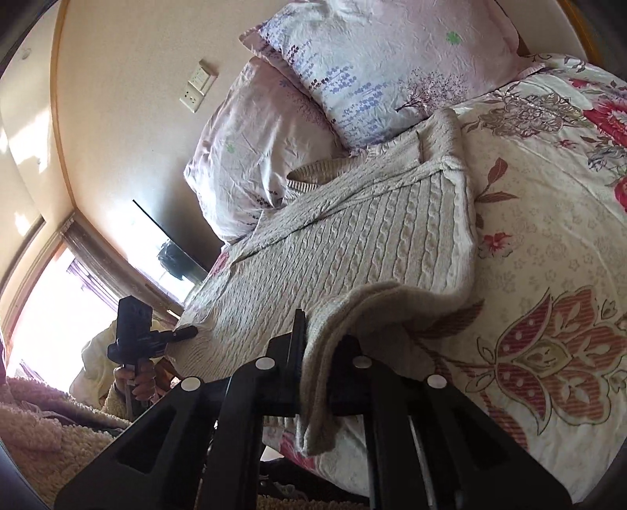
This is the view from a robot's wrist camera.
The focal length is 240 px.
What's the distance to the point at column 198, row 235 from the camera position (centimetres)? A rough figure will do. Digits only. 110
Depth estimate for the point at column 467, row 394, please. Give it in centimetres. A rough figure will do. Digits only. 8
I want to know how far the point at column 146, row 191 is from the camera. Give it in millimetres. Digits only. 1060
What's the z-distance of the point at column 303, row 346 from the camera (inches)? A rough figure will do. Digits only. 3
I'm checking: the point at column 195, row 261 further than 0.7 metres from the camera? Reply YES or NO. YES
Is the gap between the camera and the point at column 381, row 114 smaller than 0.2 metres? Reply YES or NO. NO
